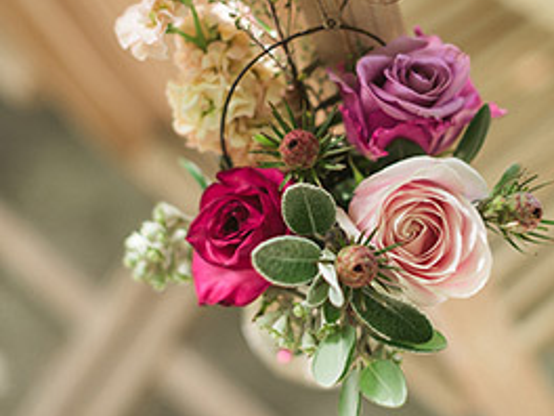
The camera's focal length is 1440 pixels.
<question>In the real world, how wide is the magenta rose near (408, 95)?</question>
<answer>It measures about 5.3 cm.</answer>
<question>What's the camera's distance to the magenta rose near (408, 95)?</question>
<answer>Looks like 57.3 cm.</answer>
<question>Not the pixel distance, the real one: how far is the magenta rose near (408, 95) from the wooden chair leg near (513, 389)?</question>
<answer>My estimate is 33.1 cm.</answer>
